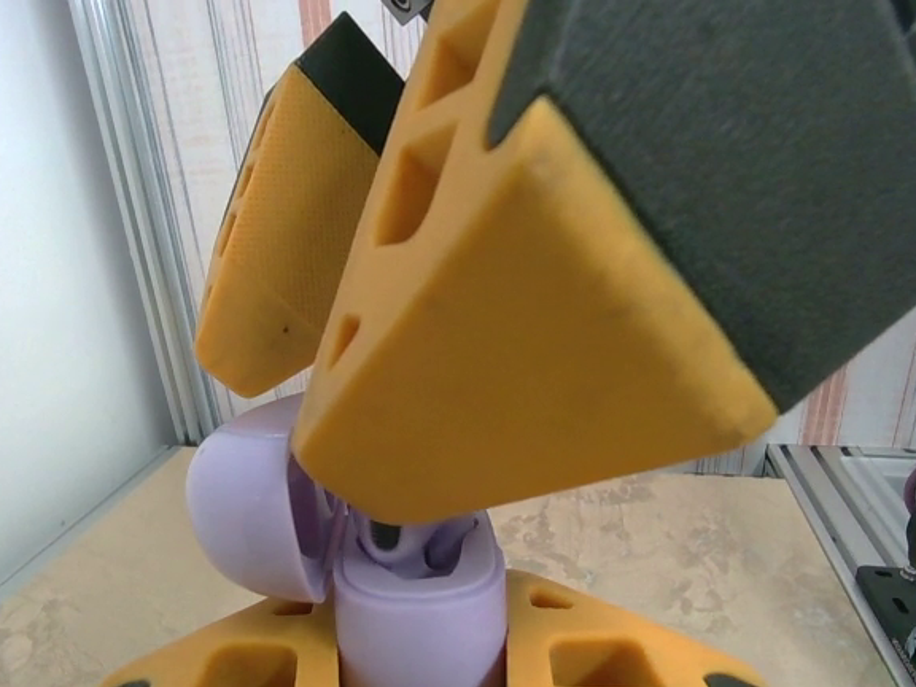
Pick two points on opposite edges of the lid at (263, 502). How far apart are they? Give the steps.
Actual size ≈ 2.3 cm
Opposite edges: (231, 421), (302, 600)
Size in pixels = √((302 - 231)² + (600 - 421)²) = 193 px
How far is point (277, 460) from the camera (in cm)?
6.7
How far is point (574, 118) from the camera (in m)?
0.038
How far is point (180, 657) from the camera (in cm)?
6.7
